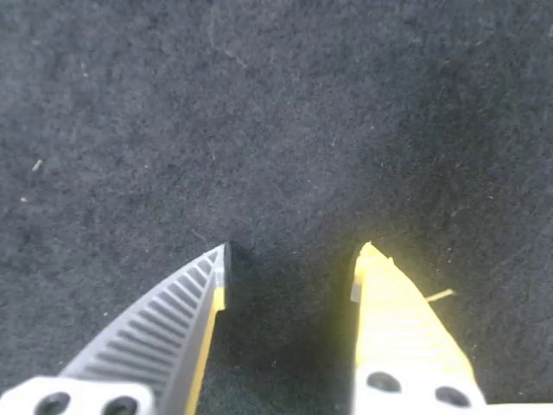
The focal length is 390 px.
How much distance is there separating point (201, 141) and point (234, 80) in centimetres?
2.0

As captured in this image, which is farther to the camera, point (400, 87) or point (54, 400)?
point (400, 87)

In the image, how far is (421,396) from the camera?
2.71 inches

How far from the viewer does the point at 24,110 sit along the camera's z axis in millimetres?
112

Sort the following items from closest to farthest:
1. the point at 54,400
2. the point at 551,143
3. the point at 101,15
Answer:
the point at 54,400, the point at 101,15, the point at 551,143

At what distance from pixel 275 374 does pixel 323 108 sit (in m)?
0.09

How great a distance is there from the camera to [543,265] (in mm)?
139

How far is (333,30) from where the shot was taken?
114mm

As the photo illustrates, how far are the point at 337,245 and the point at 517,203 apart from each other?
6.3 cm

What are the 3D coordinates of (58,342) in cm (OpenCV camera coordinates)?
(-6.8, 4.6, 12.9)

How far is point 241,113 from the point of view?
0.12 metres

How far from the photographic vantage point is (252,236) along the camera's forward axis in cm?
12.6

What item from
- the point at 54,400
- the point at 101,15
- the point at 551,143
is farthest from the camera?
the point at 551,143

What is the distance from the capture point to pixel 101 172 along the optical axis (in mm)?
117

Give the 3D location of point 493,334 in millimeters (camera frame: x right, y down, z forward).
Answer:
(82, 48, 143)

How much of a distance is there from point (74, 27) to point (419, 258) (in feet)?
0.41

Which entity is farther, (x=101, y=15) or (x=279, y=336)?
(x=279, y=336)

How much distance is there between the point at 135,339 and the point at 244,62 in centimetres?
7.8

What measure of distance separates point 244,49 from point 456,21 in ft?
0.21

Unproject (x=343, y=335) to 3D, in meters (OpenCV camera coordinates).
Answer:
(0.027, 0.046, 0.137)

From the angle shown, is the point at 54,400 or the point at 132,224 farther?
the point at 132,224

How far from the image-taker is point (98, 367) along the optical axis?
0.07m

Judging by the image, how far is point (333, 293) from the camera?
0.437 ft
